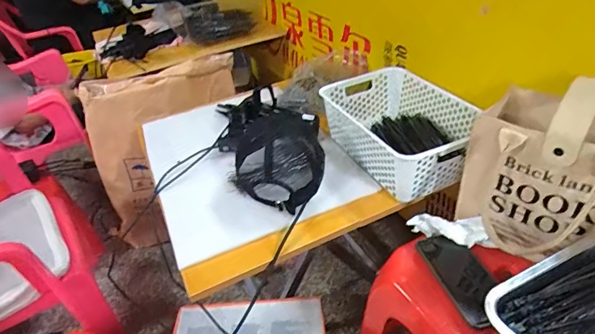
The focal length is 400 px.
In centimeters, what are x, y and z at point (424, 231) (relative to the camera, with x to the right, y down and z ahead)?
(21.4, 10.9, 67.5)

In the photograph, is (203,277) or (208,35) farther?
(208,35)

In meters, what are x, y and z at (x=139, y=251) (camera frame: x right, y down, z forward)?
(-0.521, 0.280, 1.325)

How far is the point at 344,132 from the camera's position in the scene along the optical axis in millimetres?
826

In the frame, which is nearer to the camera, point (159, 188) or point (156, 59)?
point (159, 188)

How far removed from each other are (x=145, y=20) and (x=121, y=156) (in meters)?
0.709

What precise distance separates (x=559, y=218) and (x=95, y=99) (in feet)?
3.535

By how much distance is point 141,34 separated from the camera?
1.361 m

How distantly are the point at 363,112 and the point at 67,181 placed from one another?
1.252 m

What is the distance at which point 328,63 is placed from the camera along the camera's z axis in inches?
42.79

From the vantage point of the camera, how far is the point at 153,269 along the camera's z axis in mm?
1261

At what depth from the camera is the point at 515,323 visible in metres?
0.447

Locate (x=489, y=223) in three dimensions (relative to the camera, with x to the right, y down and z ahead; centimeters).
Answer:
(30.4, 9.0, 63.6)

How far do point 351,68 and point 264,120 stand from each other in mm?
373

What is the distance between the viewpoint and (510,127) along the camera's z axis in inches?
21.26

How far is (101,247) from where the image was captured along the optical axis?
4.235 ft

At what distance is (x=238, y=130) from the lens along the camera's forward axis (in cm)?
85.3

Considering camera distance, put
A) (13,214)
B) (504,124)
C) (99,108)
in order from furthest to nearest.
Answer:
(99,108) → (13,214) → (504,124)

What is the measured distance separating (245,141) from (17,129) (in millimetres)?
954

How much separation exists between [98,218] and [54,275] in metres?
0.731

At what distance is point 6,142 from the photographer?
1324 mm

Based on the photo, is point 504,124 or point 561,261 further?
point 504,124

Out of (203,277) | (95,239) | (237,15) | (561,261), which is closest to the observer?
(561,261)
